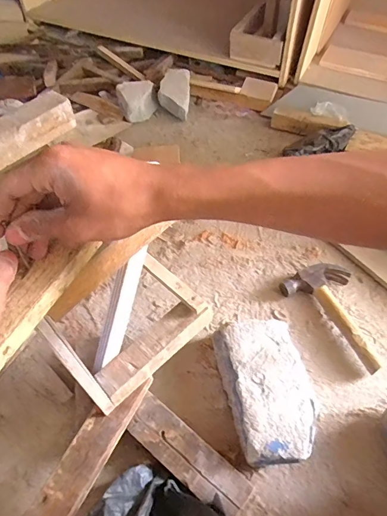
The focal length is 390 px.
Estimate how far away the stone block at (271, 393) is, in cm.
58.9
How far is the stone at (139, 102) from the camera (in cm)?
104.3
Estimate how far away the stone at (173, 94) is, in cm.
105.0
